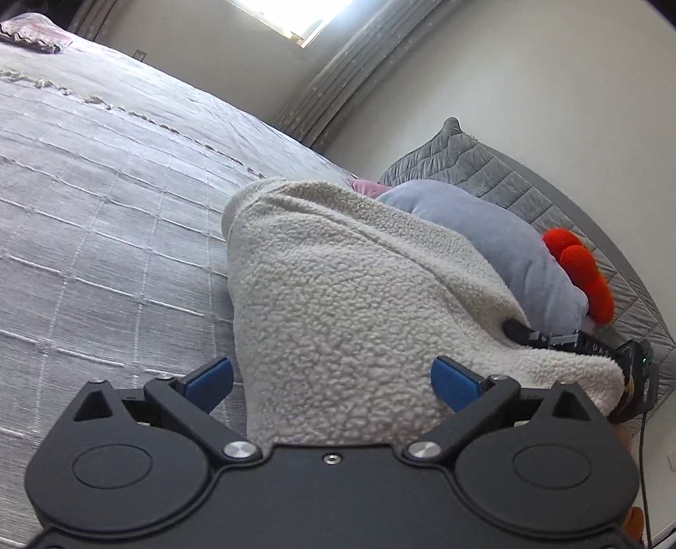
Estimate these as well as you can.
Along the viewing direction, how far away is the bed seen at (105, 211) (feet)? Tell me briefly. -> Looking through the camera, the bed seen at (105, 211) is about 0.9 ft away.
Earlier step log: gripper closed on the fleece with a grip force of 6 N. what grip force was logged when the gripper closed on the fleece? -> The logged grip force was 6 N.
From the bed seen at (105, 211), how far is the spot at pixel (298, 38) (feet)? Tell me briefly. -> Between the bed seen at (105, 211) and the spot at pixel (298, 38), the distance is 7.5 ft.
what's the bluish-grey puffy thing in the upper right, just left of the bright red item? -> It looks like a pillow or cushion.
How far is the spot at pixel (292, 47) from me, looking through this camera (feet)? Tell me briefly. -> Along the camera's viewing axis, the spot at pixel (292, 47) is 5.8 ft out.
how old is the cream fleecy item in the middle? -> Can't tell its age from a photo.
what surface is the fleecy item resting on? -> It's on a bed with a grey grid-patterned cover.
